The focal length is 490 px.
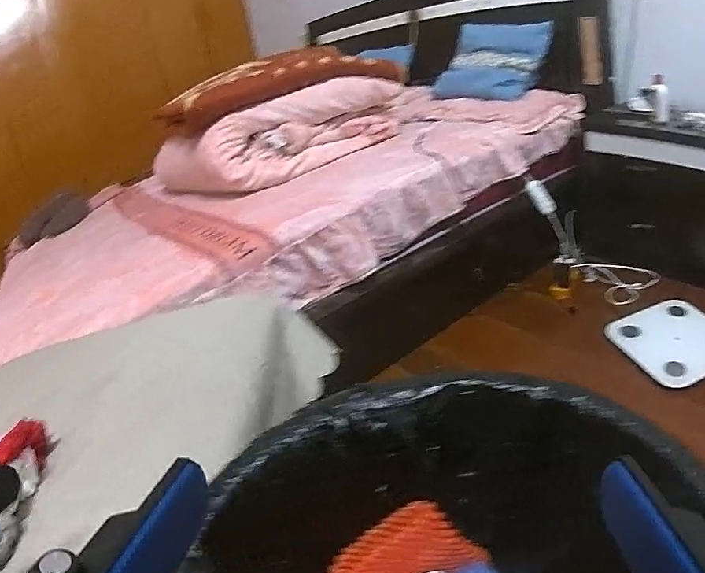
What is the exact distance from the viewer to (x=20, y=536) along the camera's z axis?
31.2 cm

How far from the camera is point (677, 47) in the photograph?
1.180 meters

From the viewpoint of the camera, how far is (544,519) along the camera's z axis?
1.005 ft

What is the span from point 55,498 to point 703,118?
1.649 metres

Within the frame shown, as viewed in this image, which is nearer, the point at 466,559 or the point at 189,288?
the point at 466,559

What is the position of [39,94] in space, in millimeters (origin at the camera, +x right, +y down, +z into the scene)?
(-2133, -1327, 2565)

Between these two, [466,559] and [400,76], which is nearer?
[466,559]

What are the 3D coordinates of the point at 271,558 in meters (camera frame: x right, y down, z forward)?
(-0.058, 0.178, 0.281)

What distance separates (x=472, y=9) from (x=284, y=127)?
3.522ft

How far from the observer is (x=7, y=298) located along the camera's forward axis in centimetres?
115.0

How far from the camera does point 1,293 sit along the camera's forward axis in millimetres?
1235

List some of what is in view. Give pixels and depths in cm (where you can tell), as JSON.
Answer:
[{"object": "brown wardrobe", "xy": [35, 75], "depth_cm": 249.6}, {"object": "black bin", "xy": [215, 523]}, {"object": "big bed", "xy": [324, 208], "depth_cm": 107.2}, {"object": "dark nightstand", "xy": [663, 184], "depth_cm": 113.3}, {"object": "folded pink blanket", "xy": [293, 138], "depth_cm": 130.1}, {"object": "white scale", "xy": [676, 342], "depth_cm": 97.7}]

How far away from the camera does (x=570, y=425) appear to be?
289 millimetres

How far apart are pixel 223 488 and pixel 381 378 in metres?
0.923

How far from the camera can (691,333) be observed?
39.09 inches

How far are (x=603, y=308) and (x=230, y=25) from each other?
3312 millimetres

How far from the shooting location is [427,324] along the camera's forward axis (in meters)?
1.259
